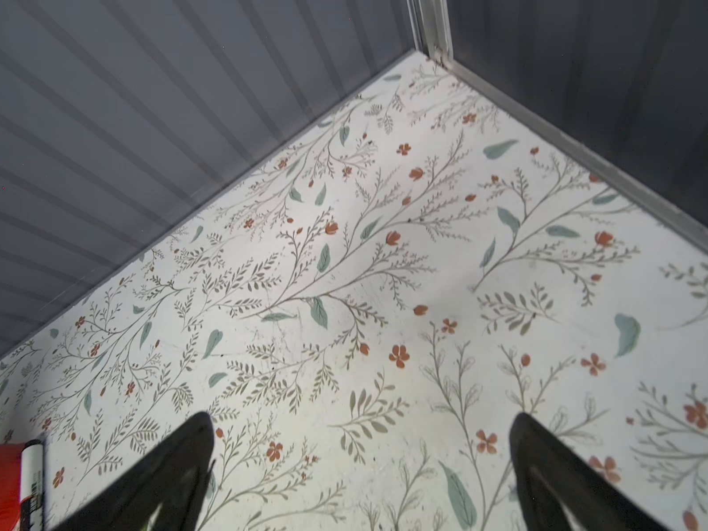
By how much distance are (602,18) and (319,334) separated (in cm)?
33.0

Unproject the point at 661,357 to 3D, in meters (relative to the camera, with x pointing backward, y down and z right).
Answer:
(-0.178, 0.053, 0.189)

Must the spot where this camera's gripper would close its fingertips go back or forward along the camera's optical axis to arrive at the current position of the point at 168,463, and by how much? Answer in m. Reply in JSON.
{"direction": "back", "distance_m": 0.022}

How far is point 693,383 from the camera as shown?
168 millimetres

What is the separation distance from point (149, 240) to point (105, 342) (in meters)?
0.161

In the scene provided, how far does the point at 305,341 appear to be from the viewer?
28.5cm

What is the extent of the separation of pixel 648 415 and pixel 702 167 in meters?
0.176

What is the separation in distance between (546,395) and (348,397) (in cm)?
14.3

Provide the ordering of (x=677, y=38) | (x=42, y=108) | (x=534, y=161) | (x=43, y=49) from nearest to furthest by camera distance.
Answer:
(x=677, y=38) < (x=534, y=161) < (x=43, y=49) < (x=42, y=108)

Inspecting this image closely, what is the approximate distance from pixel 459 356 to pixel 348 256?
13.8cm

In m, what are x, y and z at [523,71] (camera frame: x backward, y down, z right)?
(-0.316, -0.199, 0.186)

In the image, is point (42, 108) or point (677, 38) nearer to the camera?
point (677, 38)

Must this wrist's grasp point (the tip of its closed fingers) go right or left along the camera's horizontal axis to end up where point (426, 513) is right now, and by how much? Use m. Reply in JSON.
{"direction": "right", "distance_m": 0.046}

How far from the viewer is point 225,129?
0.422m

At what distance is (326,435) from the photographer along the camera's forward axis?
0.242 meters

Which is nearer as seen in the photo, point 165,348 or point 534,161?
point 534,161

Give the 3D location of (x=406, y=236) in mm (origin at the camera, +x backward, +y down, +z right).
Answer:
(-288, -27, 51)

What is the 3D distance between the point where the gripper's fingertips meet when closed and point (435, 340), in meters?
0.155

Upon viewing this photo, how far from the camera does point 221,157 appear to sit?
0.445m

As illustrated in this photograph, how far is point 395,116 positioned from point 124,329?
433 mm

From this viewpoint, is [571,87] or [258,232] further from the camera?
[258,232]

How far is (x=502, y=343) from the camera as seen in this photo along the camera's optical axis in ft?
0.711

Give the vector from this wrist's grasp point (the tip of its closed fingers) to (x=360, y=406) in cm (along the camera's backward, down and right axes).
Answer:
(-14.5, 5.7, 0.4)

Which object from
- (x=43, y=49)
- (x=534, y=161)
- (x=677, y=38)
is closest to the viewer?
(x=677, y=38)

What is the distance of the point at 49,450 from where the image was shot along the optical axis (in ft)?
1.189

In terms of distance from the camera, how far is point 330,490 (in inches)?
8.83

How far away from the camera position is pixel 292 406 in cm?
26.4
